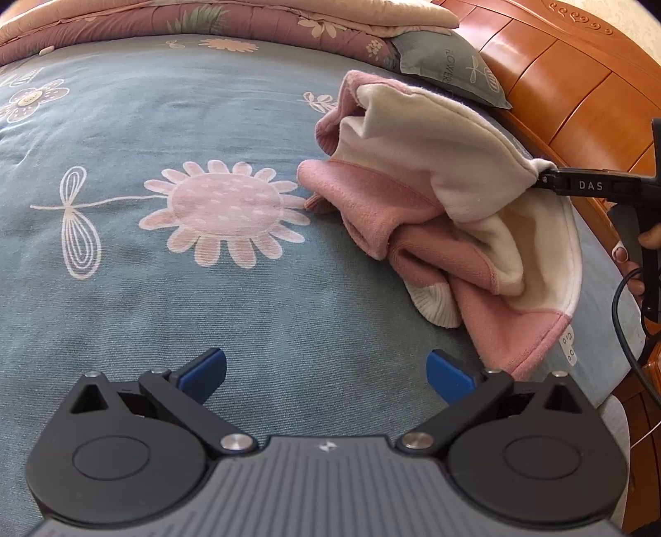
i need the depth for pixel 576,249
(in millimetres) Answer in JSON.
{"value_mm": 184}
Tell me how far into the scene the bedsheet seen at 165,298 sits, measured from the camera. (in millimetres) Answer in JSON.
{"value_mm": 179}
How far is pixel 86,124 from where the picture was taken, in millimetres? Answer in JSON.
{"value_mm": 250}
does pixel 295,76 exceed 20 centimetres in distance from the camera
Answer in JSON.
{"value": true}
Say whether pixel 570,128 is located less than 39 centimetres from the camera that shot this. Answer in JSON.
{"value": false}
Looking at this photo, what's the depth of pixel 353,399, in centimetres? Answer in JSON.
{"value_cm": 18.2}
